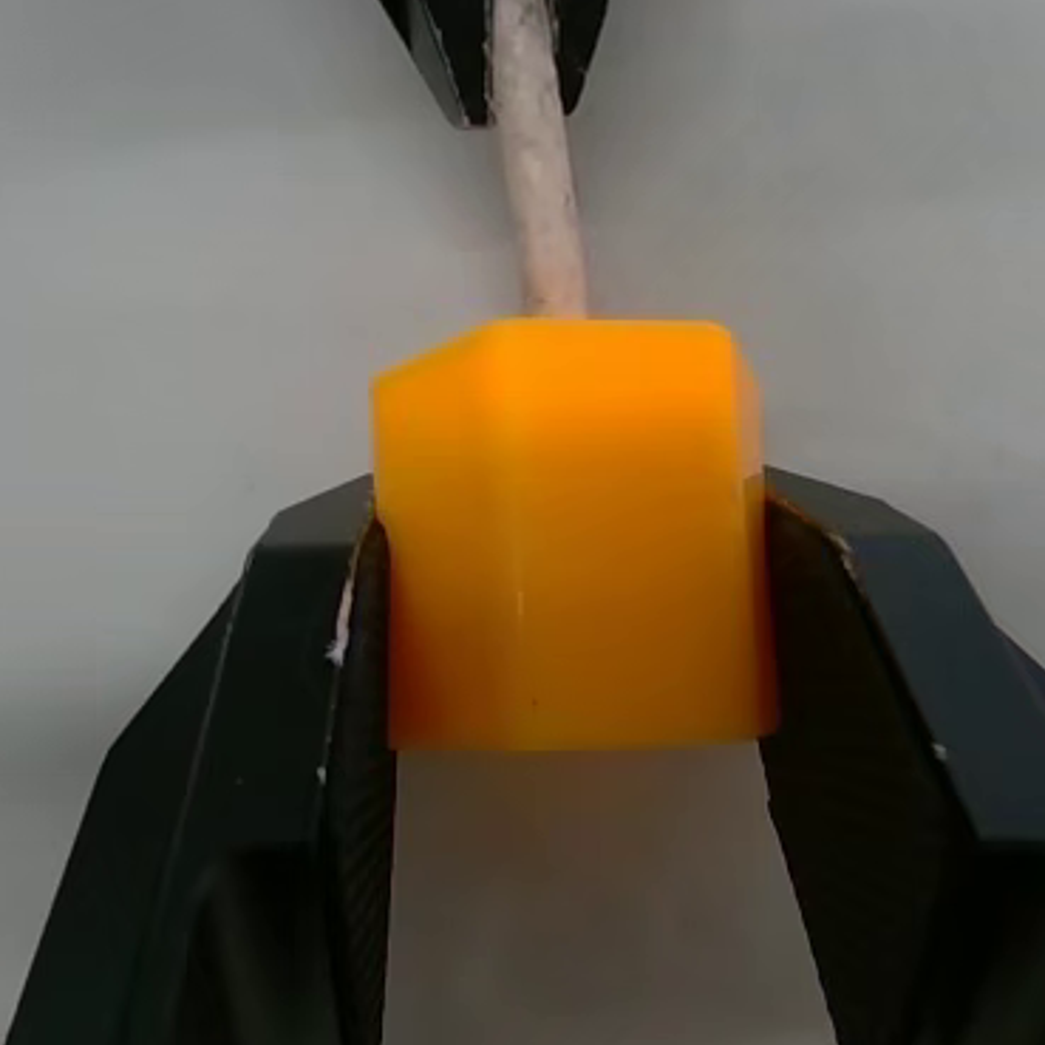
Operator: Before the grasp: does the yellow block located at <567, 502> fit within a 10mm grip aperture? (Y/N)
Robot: N.
